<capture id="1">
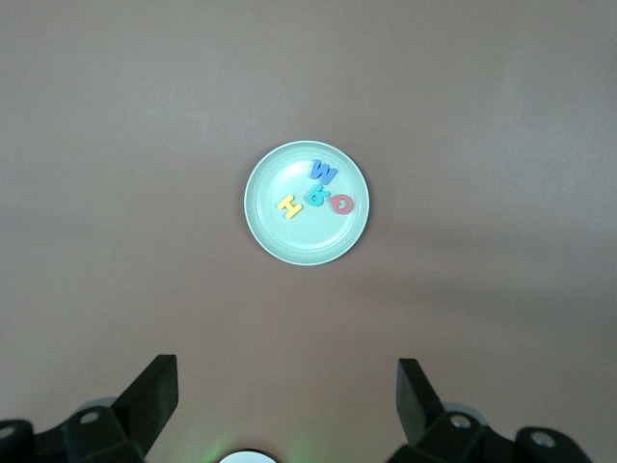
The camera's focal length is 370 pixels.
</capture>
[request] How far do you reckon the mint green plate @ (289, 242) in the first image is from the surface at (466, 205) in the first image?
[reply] Somewhere around 29.8 centimeters.
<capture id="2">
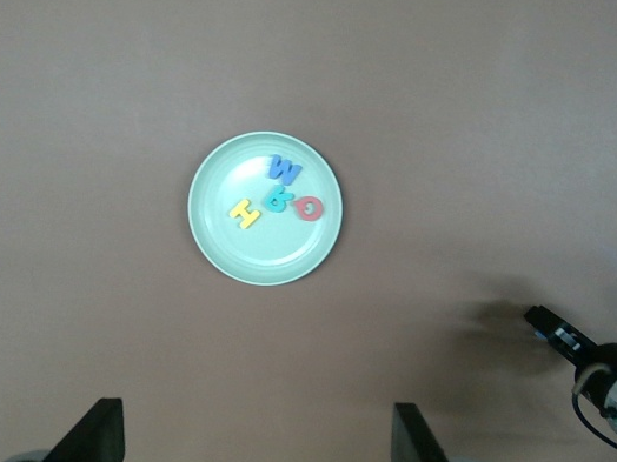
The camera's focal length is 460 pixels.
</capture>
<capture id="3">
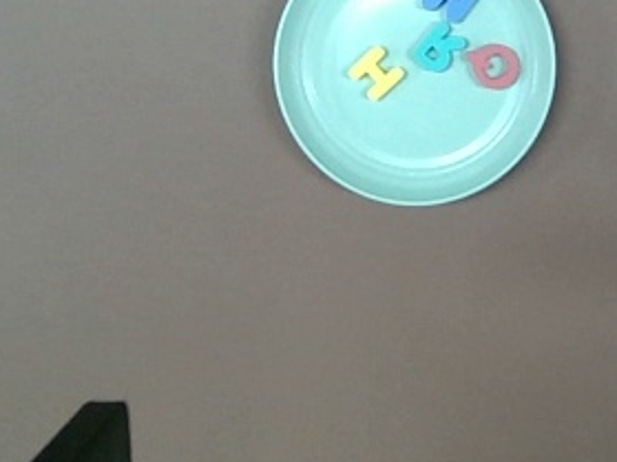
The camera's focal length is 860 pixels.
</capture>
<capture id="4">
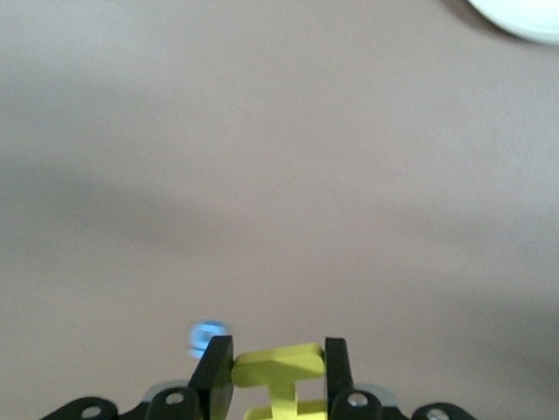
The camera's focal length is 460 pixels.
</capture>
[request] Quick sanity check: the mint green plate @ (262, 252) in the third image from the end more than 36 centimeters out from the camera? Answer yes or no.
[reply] Yes.
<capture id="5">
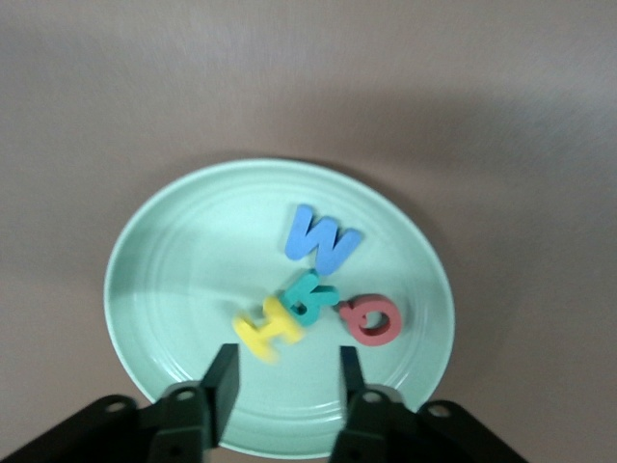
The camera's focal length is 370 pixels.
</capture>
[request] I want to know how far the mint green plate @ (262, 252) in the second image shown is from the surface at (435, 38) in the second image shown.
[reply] Close to 35.3 centimeters.
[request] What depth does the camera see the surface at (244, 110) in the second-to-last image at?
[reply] Maybe 35.6 centimeters.
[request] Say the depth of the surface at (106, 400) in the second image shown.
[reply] 13.9 centimeters or so.
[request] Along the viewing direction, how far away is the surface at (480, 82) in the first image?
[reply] Around 57.6 centimeters.
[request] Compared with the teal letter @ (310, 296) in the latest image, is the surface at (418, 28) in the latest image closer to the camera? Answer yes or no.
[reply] Yes.
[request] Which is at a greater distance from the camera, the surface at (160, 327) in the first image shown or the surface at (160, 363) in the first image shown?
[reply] The surface at (160, 327) in the first image shown is the more distant one.
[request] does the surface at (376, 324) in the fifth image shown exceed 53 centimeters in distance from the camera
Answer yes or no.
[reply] No.
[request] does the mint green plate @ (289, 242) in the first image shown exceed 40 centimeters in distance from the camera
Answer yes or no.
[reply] Yes.
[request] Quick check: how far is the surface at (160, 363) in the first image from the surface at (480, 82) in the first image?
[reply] Roughly 61.2 centimeters in a straight line.
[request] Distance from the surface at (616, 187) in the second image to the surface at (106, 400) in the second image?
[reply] 67.4 centimeters
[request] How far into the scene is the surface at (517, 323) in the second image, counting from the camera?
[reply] Around 63.6 centimeters.
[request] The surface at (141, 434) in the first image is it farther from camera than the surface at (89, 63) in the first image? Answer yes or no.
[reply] No.
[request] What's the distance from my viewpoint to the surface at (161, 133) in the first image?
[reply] I'd estimate 61.2 centimeters.
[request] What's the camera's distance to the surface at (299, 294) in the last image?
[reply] Around 21.9 centimeters.
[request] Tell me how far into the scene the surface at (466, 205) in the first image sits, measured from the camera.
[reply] Maybe 61.0 centimeters.
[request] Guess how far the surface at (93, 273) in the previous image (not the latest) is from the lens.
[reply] Maybe 38.9 centimeters.
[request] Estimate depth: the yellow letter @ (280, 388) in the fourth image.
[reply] 14.3 centimeters, roughly.
